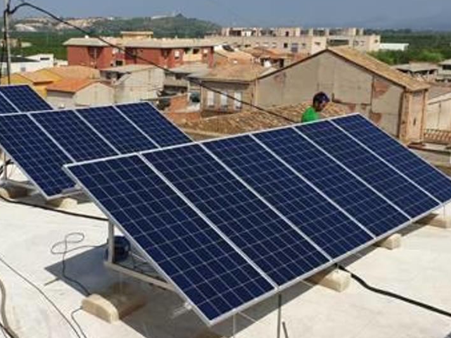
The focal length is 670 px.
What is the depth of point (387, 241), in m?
10.02
